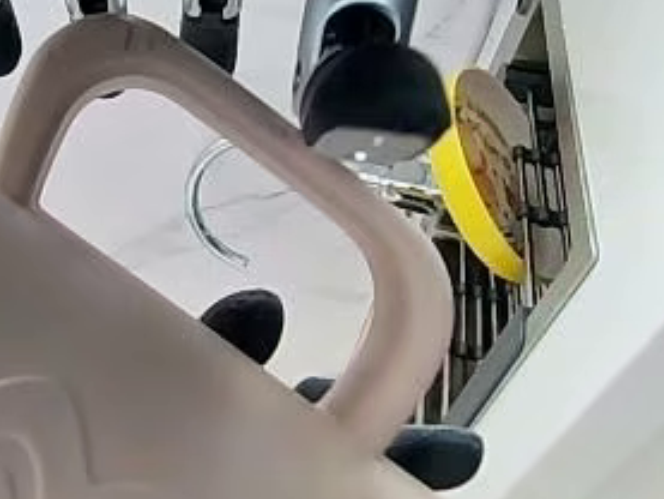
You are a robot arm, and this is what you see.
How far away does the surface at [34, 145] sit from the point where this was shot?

102 millimetres

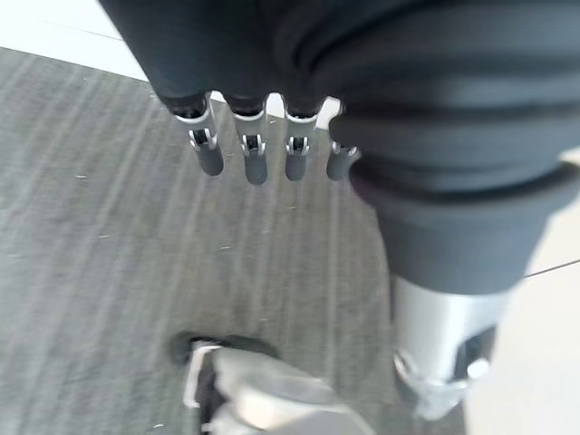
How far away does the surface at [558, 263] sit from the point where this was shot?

446 millimetres

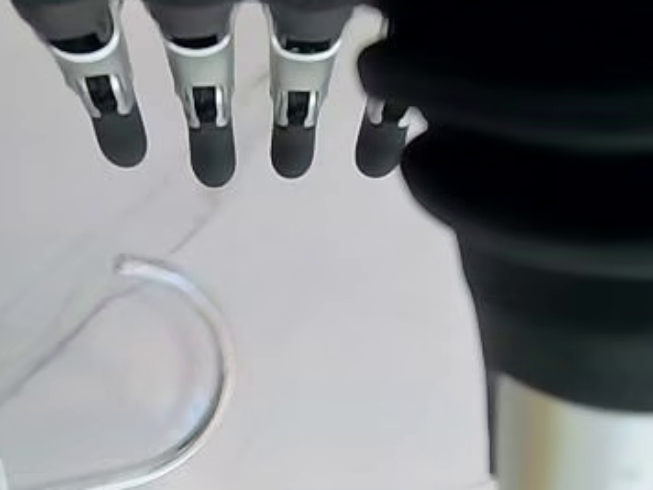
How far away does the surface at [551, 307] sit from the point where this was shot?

65 millimetres

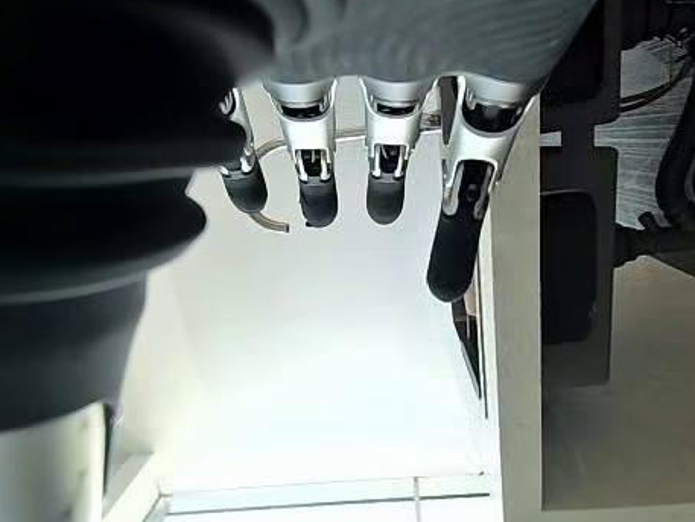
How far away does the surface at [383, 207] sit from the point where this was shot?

201 millimetres

